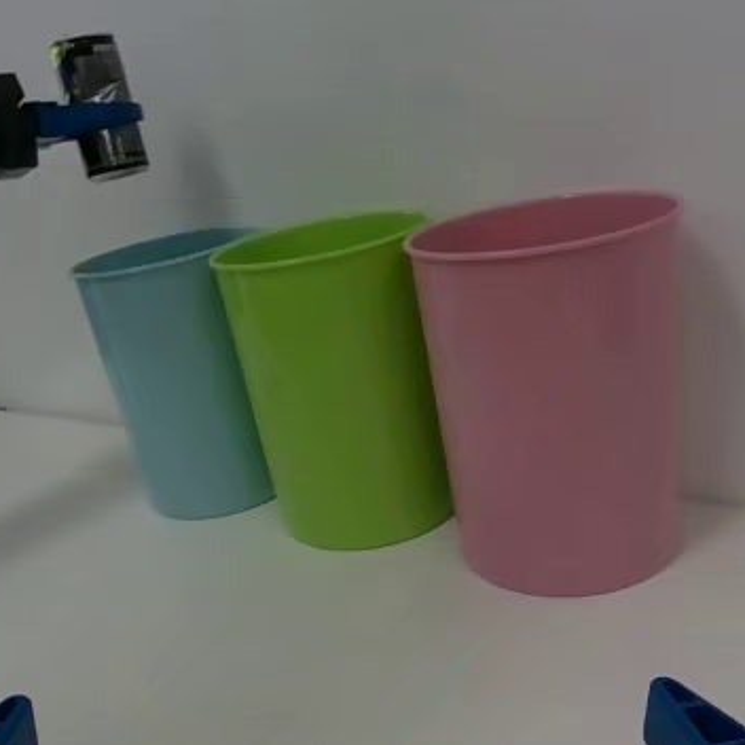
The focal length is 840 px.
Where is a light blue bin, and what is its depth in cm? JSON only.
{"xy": [180, 367], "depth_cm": 62.0}
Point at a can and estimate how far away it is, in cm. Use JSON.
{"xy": [94, 70], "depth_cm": 56.1}
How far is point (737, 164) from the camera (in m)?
0.457
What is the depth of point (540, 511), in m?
0.476
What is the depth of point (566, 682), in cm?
43.6
